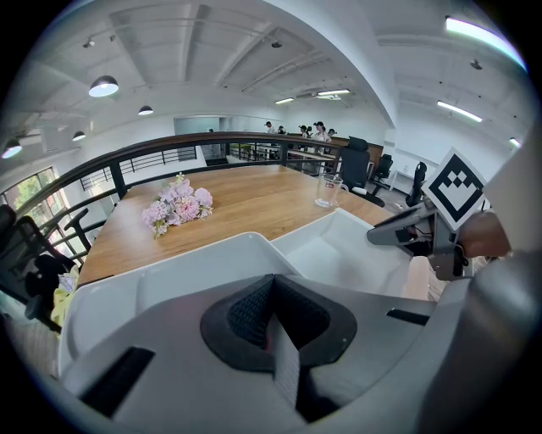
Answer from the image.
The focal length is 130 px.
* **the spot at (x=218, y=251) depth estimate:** 15 cm
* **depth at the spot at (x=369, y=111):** 357 cm
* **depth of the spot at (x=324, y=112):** 475 cm
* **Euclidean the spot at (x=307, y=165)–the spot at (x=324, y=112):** 403 cm
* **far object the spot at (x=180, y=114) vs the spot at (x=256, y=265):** The spot at (x=180, y=114)
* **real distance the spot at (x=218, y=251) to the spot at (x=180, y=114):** 650 cm
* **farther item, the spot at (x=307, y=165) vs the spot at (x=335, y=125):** The spot at (x=335, y=125)
